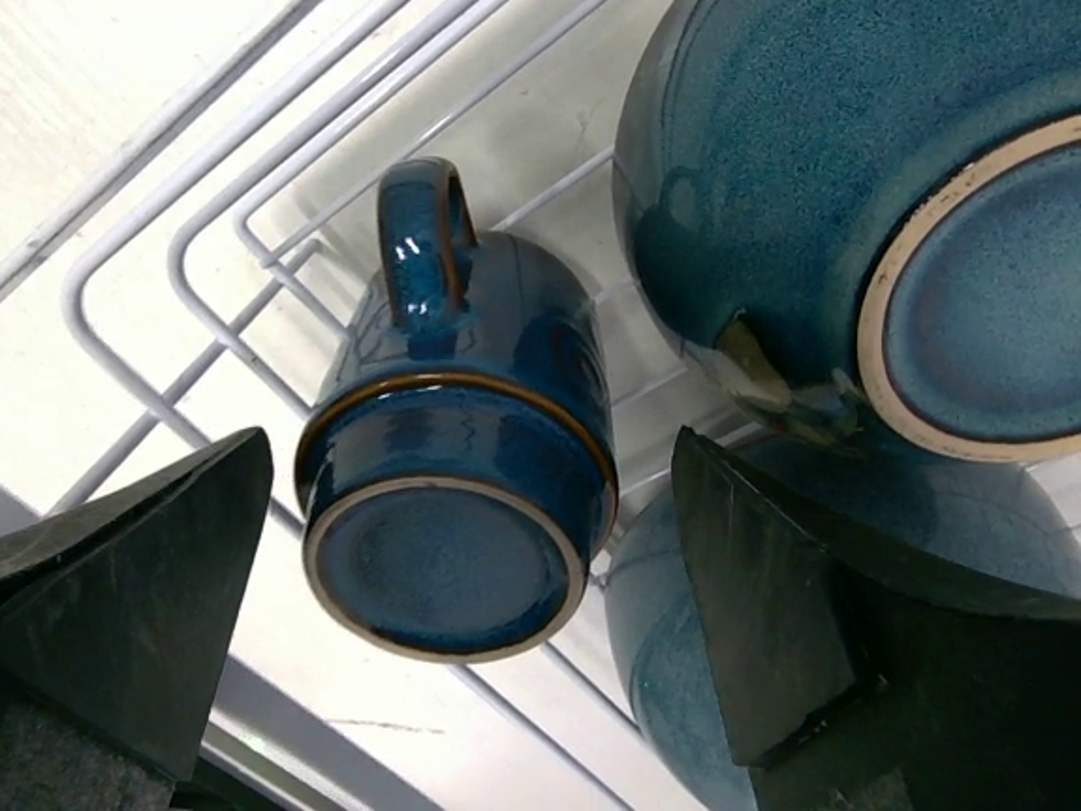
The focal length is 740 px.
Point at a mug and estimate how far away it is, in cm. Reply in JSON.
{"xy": [442, 557], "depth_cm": 13.0}
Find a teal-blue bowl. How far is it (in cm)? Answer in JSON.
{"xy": [978, 294], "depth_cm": 10.8}
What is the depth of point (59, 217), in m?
0.212
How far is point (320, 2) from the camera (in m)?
0.180
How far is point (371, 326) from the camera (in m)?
0.151
